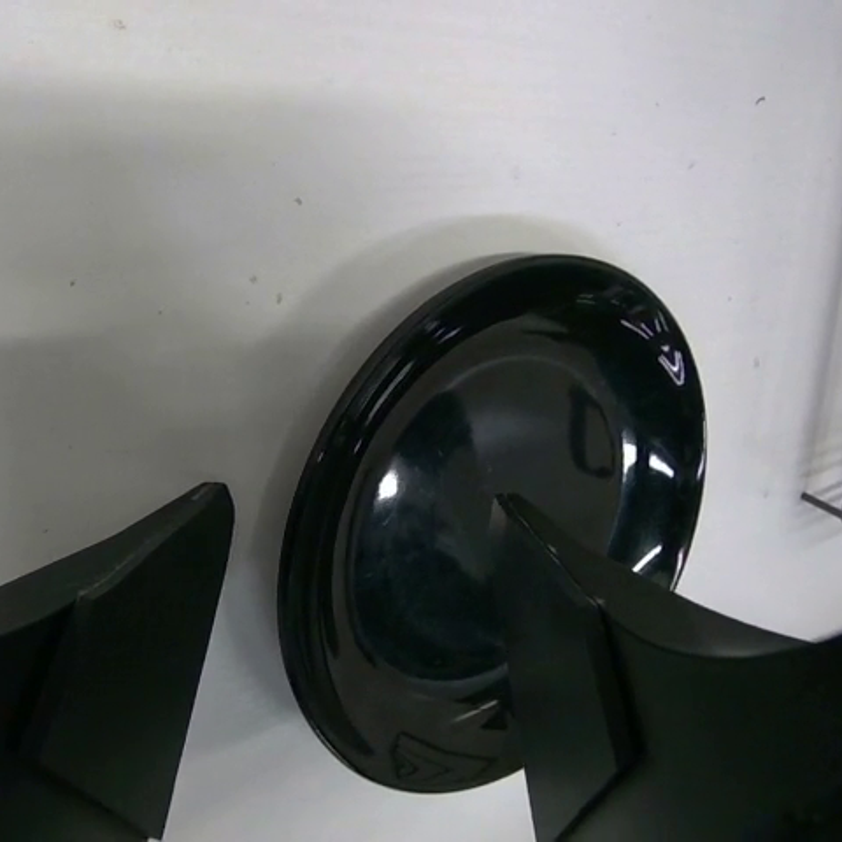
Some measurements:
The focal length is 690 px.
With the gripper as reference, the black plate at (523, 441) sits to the right.
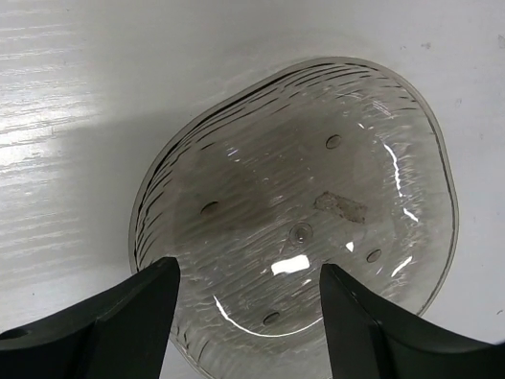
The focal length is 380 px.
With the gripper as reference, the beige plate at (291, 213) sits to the right.
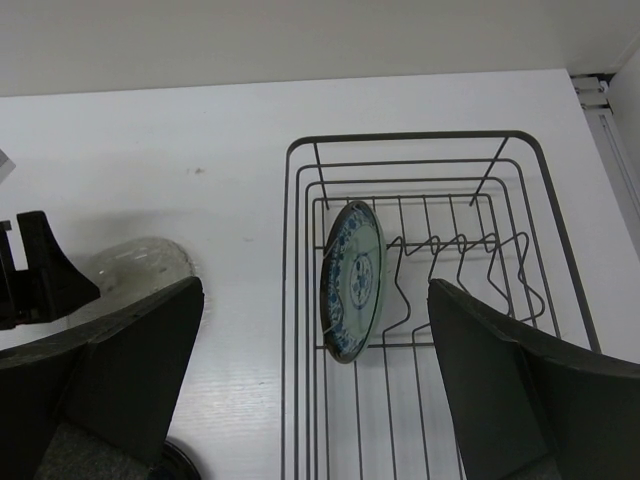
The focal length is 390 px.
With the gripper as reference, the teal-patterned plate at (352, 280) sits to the right.
